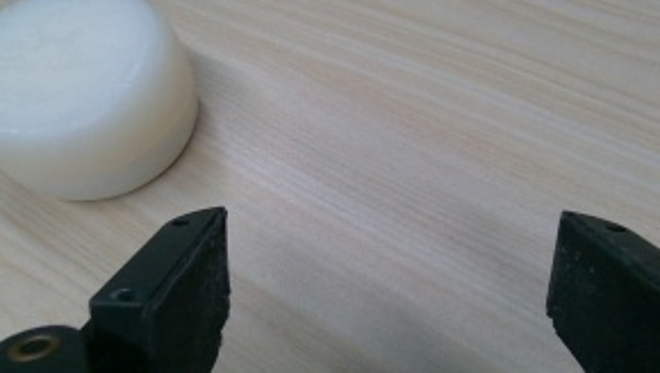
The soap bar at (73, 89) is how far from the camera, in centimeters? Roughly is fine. From where the picture was taken, the soap bar at (73, 89) is about 14 cm away.
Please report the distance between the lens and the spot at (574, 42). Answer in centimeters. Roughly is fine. From the viewpoint of this photo, the spot at (574, 42) is 18 cm away.
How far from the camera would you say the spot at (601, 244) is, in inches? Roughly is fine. Seen from the camera, the spot at (601, 244) lies at a depth of 3 in.
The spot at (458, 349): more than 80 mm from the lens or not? Yes.
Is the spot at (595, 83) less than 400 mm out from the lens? Yes.
